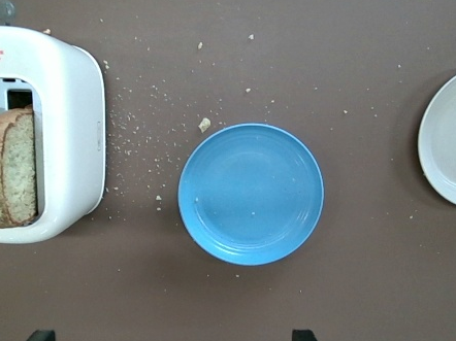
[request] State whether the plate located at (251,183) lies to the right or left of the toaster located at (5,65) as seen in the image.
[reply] right
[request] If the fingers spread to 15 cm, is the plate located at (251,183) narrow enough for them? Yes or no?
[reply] No
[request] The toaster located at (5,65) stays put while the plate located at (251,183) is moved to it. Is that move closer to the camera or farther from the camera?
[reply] closer
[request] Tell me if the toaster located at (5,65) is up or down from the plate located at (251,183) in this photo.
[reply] up
